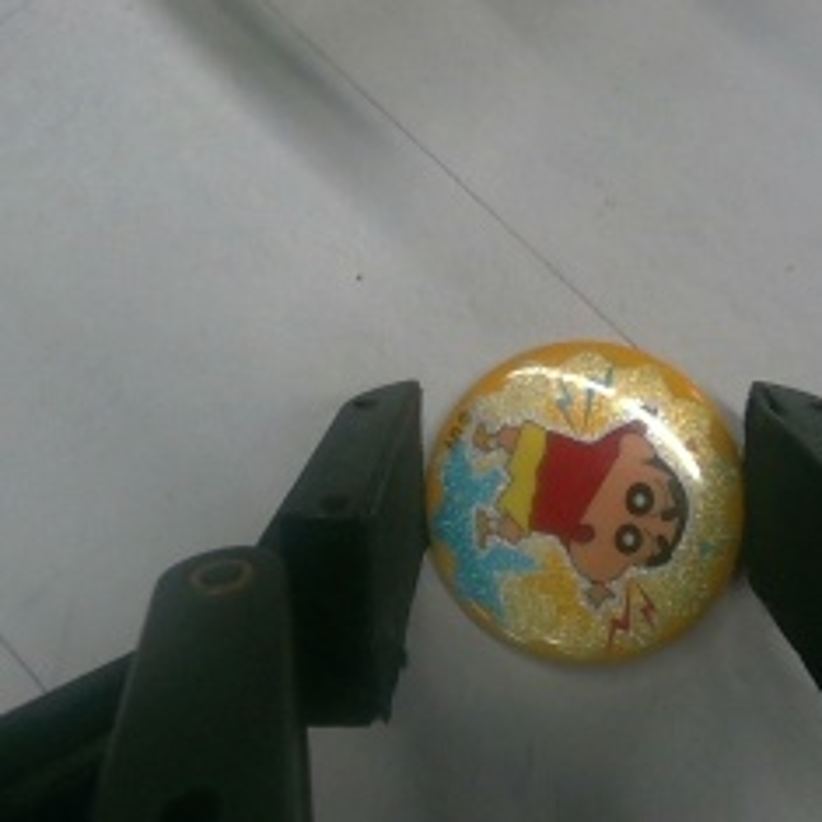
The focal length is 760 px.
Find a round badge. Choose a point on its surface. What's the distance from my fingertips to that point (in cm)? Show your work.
Where the fingertips would meet: pixel (576, 445), depth ≈ 11.2 cm
Round badge: pixel (582, 484), depth ≈ 8.9 cm
Ahead = object depth - fingertip depth = 8.9 - 11.2 = -2.3 cm
Right of the fingertips ≈ -0.1 cm
Down from the fingertips ≈ 0.3 cm
Straight-line distance = sqrt(ahead^2 + right^2 + down^2) = sqrt((-2.3)^2 + (-0.1)^2 + 0.3^2) = 2.3 cm
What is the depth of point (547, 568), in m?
0.088
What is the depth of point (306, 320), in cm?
11.4
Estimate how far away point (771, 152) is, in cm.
11.9
